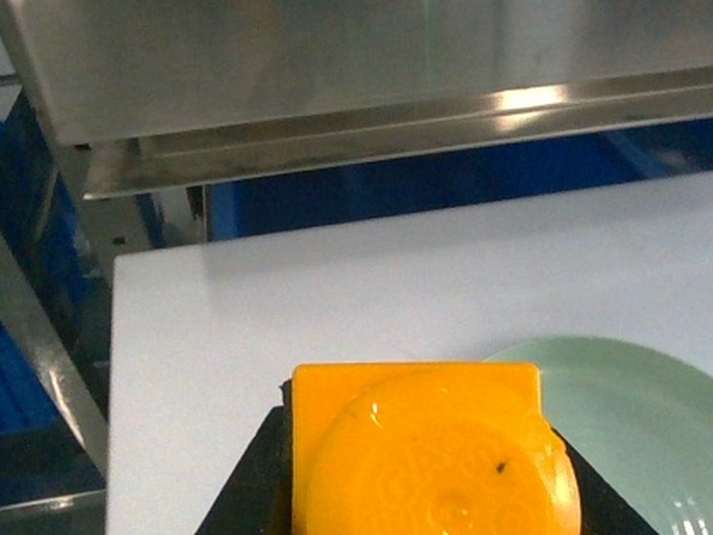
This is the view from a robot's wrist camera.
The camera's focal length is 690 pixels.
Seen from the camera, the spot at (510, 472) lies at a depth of 2.7 in.
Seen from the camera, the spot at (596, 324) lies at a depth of 14.9 in.
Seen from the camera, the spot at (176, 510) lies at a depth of 12.2 in.
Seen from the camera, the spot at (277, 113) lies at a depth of 12.5 in.
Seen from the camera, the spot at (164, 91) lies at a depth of 11.7 in.
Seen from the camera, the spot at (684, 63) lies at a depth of 13.8 in.
